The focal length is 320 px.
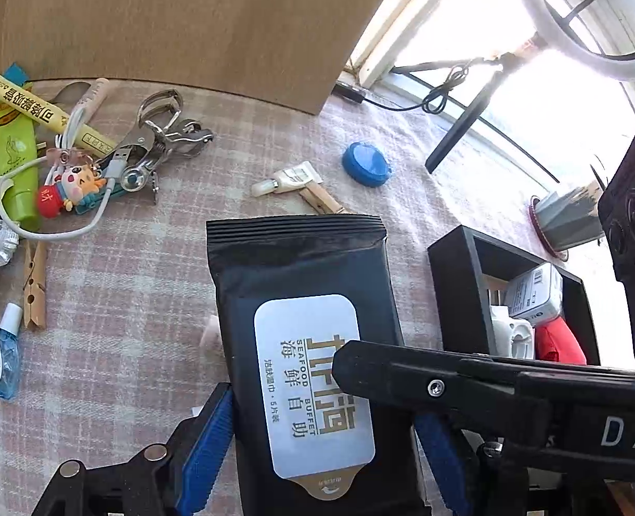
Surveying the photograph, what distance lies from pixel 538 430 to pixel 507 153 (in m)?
0.605

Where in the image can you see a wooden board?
(176, 17)

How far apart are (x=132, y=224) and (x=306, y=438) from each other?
172 mm

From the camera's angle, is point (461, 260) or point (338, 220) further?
point (461, 260)

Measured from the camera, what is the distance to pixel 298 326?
0.117 meters

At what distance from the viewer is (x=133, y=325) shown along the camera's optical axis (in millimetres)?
162

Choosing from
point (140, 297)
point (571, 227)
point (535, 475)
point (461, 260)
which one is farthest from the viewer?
point (571, 227)

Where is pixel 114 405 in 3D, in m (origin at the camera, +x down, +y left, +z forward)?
(0.077, 0.114, 0.137)

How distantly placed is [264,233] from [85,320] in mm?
124

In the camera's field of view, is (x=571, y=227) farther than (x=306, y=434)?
Yes

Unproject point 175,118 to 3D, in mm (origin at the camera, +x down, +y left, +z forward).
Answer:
(-111, 109, 214)

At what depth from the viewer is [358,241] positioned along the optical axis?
14.0 centimetres

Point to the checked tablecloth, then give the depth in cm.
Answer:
[124, 314], 16.2 cm

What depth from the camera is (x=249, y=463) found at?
9.4cm

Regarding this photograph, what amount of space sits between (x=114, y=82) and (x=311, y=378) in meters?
0.322

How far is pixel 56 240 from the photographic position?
0.505ft

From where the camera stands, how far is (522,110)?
454 mm

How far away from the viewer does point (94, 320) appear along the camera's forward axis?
153mm

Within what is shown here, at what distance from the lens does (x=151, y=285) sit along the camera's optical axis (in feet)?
0.582
